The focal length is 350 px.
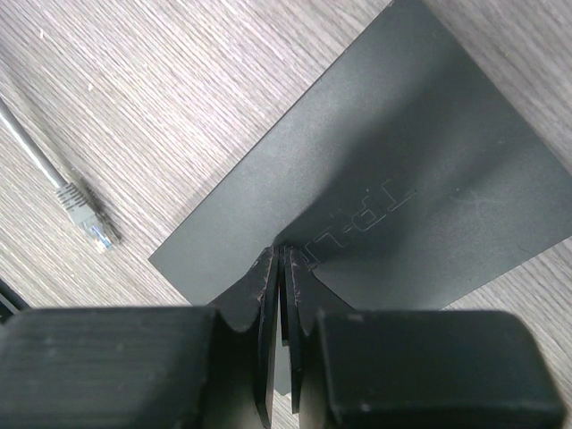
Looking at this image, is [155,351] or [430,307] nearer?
[155,351]

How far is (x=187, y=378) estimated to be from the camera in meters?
0.035

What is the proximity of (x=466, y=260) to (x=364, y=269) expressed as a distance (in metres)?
0.039

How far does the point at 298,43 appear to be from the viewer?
0.471 ft

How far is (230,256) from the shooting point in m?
0.161

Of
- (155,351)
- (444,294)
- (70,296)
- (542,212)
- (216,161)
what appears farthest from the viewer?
(70,296)

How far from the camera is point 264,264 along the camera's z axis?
4.74 inches

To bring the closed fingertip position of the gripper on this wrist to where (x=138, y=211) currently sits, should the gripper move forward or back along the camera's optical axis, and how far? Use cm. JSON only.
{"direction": "forward", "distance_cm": 4.7}

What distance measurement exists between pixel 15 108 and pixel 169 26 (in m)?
0.111

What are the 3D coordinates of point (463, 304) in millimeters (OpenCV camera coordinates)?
(83, 42, 163)

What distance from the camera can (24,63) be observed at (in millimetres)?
183

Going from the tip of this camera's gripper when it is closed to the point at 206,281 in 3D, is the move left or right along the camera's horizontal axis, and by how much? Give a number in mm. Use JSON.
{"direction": "left", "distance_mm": 37}

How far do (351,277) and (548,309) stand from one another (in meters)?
0.089

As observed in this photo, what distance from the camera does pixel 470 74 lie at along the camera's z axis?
4.37 inches

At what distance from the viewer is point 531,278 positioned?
15.0 cm

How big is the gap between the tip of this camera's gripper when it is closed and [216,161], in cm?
5.9

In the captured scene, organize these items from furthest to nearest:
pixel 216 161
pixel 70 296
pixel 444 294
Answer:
pixel 70 296, pixel 216 161, pixel 444 294

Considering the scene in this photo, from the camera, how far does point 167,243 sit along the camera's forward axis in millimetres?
168

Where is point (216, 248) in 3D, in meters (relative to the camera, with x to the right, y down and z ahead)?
(-0.033, 0.016, 0.161)

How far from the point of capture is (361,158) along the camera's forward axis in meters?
0.129

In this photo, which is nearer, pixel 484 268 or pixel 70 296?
pixel 484 268

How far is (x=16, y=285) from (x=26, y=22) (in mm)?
179

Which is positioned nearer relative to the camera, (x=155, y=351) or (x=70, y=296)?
(x=155, y=351)

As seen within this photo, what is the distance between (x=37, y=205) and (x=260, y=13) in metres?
0.180

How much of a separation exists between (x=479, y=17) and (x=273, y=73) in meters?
0.080

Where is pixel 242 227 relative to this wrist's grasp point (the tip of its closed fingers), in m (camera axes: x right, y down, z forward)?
(-0.017, -0.012, 0.004)

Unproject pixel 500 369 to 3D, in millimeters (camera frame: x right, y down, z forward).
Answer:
(19, 14, 31)
